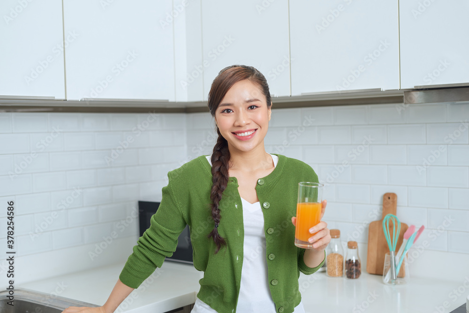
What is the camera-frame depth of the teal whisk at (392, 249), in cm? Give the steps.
Opposite edges: (392, 214), (392, 282)
Real size parallel to the image plane: about 29.3 cm
Size in pixels = 282 - 214 = 68 px
Focal length: about 460 px
Depth = focal length * real size / size in pixels = 460 * 29.3 / 68 = 198.2 cm
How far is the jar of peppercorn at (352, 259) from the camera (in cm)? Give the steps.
Opposite edges: (353, 240), (352, 278)
Real size parallel to the image plane: about 16.9 cm
Size in pixels = sqrt((353 - 352)^2 + (278 - 240)^2) = 38 px
Depth = focal length * real size / size in pixels = 460 * 16.9 / 38 = 204.6 cm
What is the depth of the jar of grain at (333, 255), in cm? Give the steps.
Opposite edges: (334, 229), (335, 276)
Real size parallel to the image plane: about 21.9 cm
Size in pixels = sqrt((335 - 334)^2 + (276 - 229)^2) = 47 px
Depth = focal length * real size / size in pixels = 460 * 21.9 / 47 = 214.3 cm
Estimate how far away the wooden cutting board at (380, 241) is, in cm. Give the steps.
Opposite edges: (396, 194), (367, 272)
Real size parallel to the image plane: about 37.2 cm
Size in pixels = sqrt((396 - 367)^2 + (272 - 194)^2) = 83 px
Depth = focal length * real size / size in pixels = 460 * 37.2 / 83 = 206.2 cm
